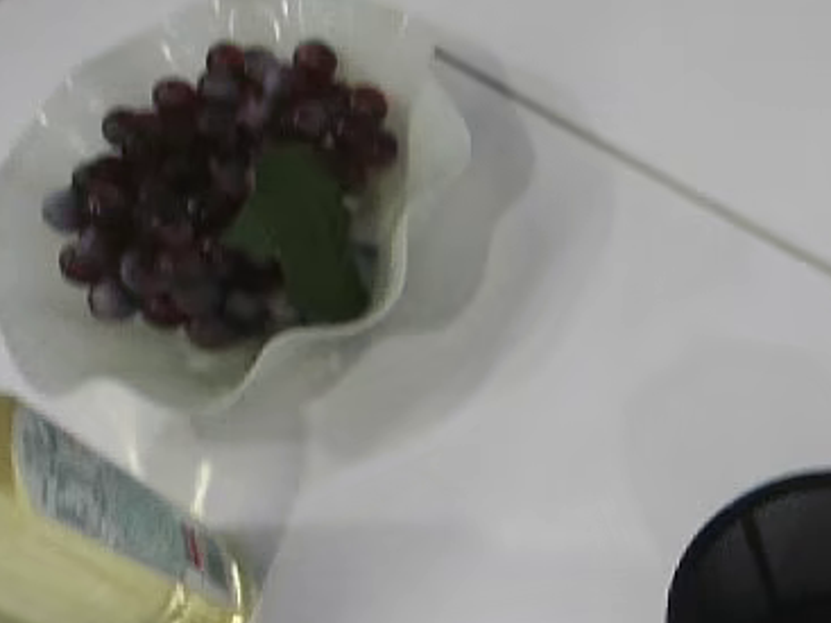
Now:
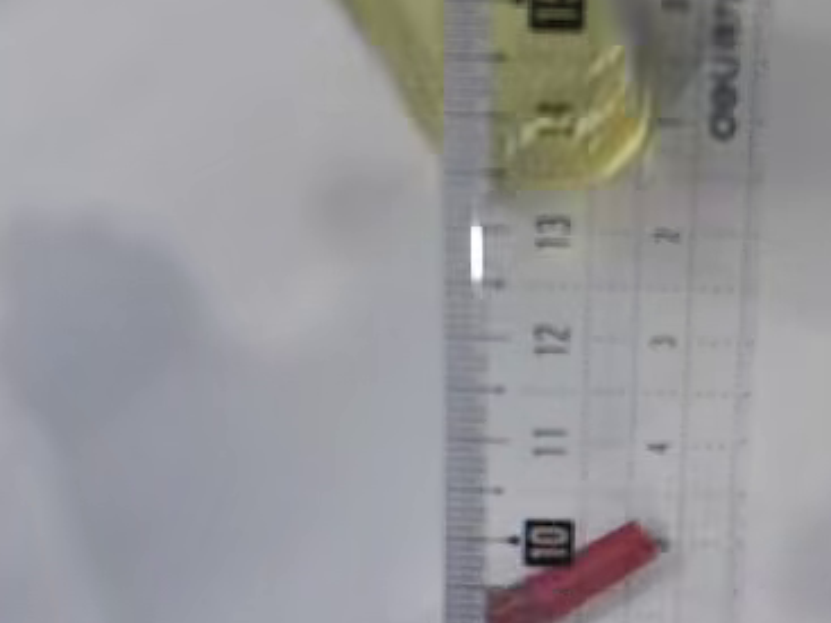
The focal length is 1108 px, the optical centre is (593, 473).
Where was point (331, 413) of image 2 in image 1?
out of view
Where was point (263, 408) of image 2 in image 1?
out of view
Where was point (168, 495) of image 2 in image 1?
out of view
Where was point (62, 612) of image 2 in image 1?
out of view
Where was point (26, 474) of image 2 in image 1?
out of view
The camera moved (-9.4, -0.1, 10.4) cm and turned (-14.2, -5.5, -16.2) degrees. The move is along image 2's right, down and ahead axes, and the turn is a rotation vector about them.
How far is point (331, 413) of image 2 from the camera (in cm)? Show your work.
Same point in image 1: out of view, so can't triangulate
Depth by eye ≈ 33.1 cm
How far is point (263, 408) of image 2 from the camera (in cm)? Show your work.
Same point in image 1: out of view, so can't triangulate
Depth by eye ≈ 33.7 cm
